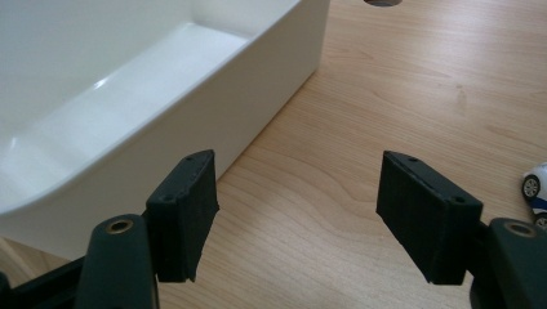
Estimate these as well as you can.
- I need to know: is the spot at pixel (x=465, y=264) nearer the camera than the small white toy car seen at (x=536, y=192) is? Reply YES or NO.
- YES.
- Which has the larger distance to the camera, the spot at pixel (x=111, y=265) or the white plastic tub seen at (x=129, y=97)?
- The white plastic tub seen at (x=129, y=97).
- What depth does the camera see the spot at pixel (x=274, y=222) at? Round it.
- 18cm.
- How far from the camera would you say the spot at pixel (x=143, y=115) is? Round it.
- 25cm.
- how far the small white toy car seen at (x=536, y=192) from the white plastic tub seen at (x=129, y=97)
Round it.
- 32cm.
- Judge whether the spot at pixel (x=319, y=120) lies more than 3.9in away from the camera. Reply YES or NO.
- YES.
